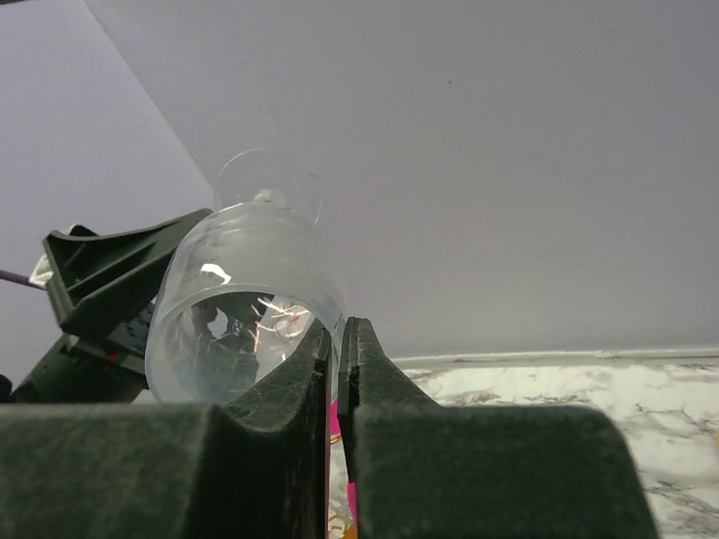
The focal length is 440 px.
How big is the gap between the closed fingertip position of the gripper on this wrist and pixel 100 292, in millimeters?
142

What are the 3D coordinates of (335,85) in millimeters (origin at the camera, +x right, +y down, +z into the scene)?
(-40, -286, 678)

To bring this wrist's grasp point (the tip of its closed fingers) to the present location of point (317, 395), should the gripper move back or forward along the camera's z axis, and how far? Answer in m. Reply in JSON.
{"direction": "back", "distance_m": 0.066}

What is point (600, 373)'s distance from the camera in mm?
695

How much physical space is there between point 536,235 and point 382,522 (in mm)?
700

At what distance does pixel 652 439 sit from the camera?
1.859ft

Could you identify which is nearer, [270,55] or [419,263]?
[270,55]

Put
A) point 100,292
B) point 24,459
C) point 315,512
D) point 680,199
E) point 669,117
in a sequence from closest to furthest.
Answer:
point 24,459, point 315,512, point 100,292, point 669,117, point 680,199

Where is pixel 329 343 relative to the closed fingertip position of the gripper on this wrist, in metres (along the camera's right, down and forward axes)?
(-0.002, 0.001, -0.032)

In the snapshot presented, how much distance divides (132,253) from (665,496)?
609 mm

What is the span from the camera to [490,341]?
847mm

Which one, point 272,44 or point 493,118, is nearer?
point 493,118

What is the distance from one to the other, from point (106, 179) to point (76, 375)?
2.120 feet

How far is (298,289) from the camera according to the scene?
0.140m

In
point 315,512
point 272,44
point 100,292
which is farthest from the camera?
point 272,44

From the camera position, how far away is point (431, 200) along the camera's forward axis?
28.43 inches

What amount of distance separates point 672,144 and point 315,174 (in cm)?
53.4

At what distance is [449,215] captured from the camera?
722 millimetres

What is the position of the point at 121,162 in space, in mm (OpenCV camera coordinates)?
(-438, -200, 801)

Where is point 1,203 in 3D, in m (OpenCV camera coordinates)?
(-0.540, -0.102, 0.655)

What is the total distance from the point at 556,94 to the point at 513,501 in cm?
61.6

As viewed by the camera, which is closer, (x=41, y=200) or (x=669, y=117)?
(x=669, y=117)

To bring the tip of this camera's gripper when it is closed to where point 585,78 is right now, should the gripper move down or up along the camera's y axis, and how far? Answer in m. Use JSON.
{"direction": "up", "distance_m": 0.250}

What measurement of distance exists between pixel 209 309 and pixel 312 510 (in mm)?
112

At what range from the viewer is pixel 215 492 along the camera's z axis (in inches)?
1.24

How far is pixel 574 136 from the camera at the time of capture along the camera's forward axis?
0.567 m

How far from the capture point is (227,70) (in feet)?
2.467
